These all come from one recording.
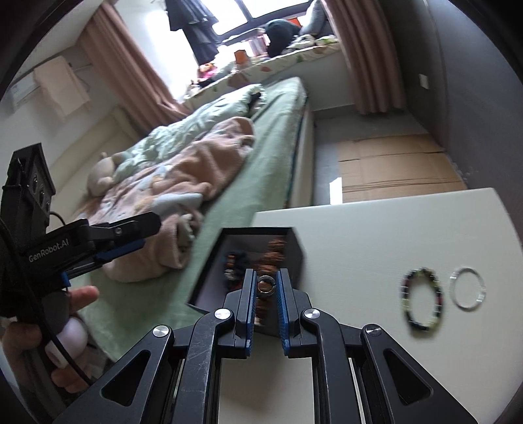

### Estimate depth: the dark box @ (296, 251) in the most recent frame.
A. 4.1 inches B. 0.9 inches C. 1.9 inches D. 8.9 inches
D.

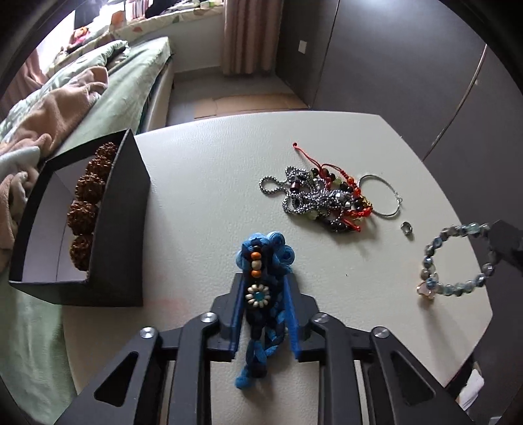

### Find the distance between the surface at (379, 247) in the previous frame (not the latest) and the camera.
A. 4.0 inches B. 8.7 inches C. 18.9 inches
B.

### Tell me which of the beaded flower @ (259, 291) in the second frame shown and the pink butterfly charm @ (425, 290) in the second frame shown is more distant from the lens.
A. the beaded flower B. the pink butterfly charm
B.

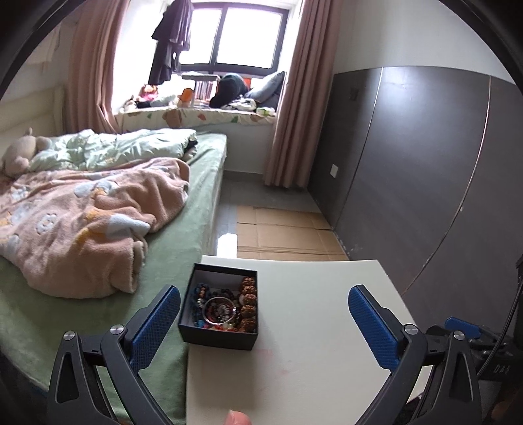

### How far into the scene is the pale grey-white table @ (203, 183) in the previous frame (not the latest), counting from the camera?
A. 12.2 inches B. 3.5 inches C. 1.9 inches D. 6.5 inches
D.

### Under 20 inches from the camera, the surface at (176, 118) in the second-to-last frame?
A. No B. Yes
A.

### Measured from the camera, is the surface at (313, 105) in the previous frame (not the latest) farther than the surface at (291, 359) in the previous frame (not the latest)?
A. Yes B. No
A.

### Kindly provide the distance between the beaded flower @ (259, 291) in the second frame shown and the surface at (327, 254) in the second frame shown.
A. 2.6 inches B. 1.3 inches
A.

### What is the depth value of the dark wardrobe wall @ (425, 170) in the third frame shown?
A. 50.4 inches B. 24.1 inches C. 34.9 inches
B.

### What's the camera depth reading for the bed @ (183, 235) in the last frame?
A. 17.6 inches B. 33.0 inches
A.

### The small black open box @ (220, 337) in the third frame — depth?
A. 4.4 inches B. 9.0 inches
B.

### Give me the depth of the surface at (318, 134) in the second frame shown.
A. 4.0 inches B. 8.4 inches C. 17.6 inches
B.

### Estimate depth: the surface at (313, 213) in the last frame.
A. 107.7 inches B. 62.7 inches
B.

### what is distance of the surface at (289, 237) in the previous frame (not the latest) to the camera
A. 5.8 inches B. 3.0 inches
A.

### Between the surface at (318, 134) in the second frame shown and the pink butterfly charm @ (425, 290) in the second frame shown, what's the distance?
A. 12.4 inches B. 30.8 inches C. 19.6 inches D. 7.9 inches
D.

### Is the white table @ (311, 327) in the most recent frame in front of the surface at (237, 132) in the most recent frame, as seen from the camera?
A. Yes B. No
A.

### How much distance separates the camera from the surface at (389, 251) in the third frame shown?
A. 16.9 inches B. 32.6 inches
B.

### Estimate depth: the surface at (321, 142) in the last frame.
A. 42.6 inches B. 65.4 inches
B.

